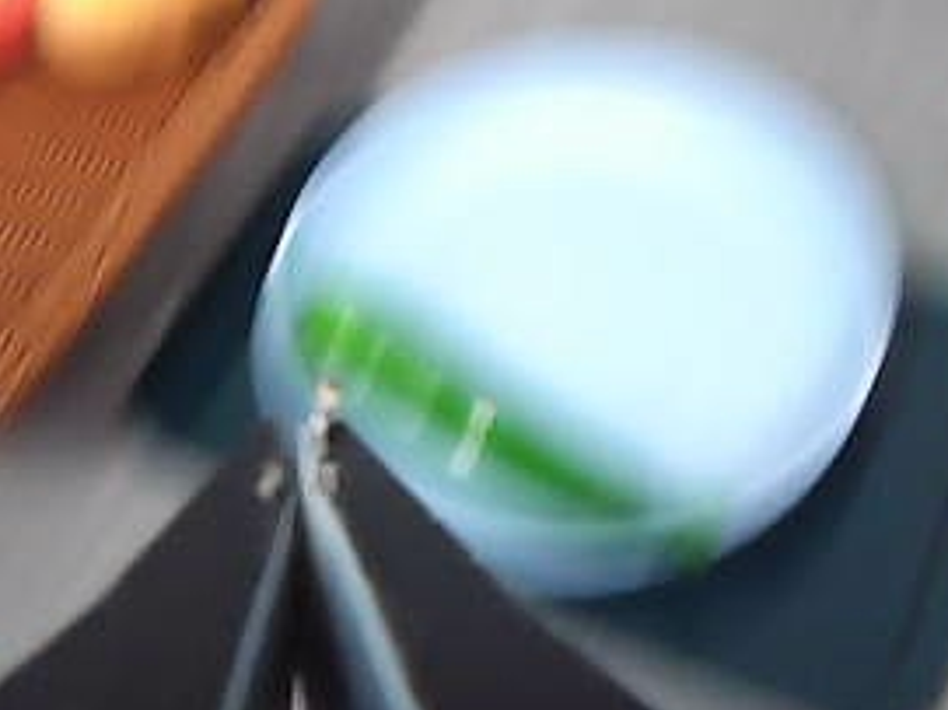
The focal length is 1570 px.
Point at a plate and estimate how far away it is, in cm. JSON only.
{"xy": [624, 232], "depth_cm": 54.1}
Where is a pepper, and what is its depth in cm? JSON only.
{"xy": [501, 424], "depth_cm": 49.3}
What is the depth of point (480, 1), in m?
0.644
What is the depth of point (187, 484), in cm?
51.0
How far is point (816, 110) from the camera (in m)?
0.576
